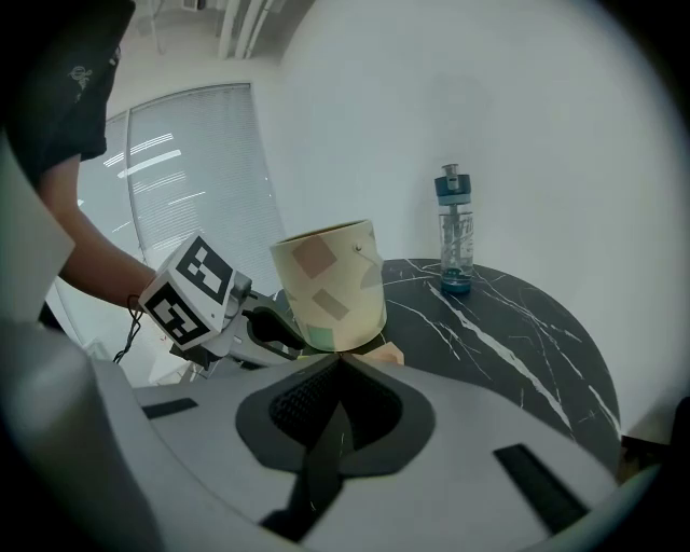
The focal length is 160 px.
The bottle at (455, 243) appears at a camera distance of 28.0 cm.
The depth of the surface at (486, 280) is 32.4 cm.
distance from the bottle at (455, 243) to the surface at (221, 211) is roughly 145.2 cm
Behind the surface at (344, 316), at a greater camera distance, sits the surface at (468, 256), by 5.4 cm.
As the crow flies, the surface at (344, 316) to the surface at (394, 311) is 14.1 cm.
